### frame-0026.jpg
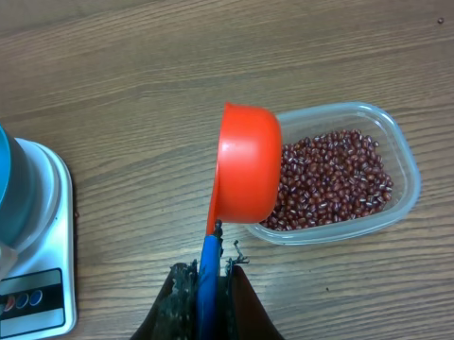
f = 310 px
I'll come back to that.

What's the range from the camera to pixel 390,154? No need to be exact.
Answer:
Approx. 0.28 m
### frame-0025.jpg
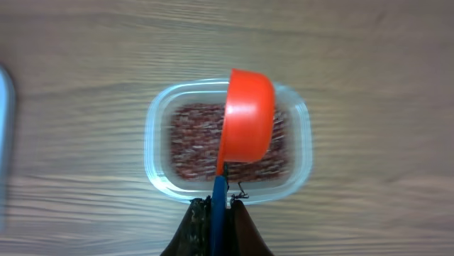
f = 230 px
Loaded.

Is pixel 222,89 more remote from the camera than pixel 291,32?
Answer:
No
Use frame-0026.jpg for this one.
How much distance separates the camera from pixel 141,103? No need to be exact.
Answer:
Approx. 0.39 m
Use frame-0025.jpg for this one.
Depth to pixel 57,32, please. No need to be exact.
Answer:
Approx. 0.30 m
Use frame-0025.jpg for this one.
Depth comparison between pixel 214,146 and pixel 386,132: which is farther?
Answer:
Pixel 386,132
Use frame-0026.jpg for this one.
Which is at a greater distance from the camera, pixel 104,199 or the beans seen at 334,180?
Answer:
Pixel 104,199
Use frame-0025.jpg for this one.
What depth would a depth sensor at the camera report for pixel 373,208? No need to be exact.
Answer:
Approx. 0.29 m
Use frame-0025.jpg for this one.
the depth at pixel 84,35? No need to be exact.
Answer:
Approx. 0.31 m
